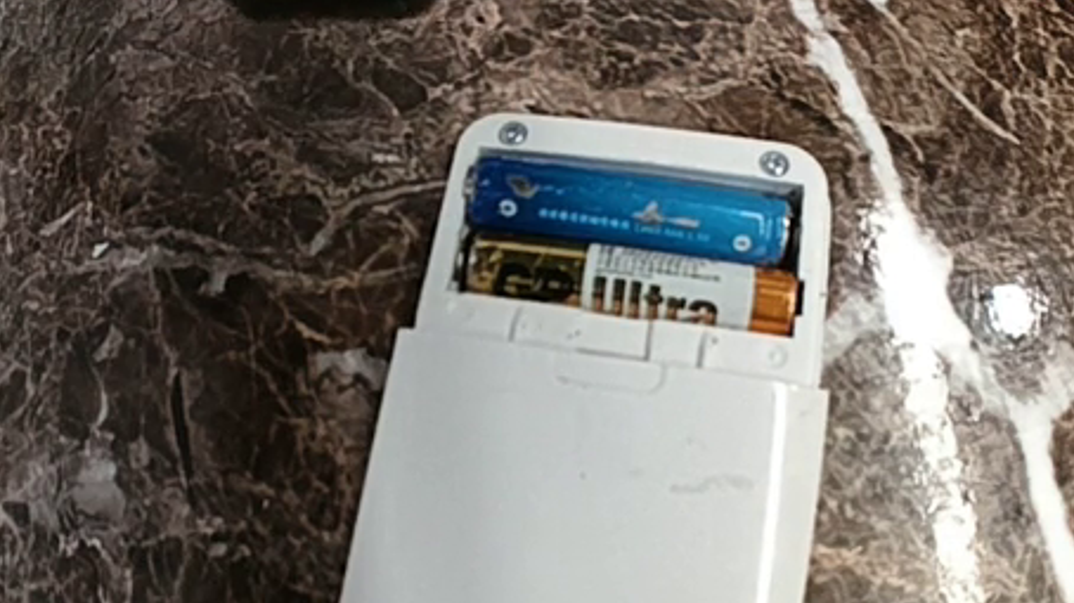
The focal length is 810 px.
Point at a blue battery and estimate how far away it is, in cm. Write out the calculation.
Position in the image: (523, 195)
Edges: (472, 188), (791, 230)
Apparent size = sqrt((791 - 472)^2 + (230 - 188)^2) = 322 px
Real size ≈ 4.3 cm
Distance from the camera = focal length * real size / apparent size = 810 * 4.3 / 322 = 10.8 cm
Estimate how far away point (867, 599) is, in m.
0.099
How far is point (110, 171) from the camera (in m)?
0.138
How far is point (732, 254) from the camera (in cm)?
10.0
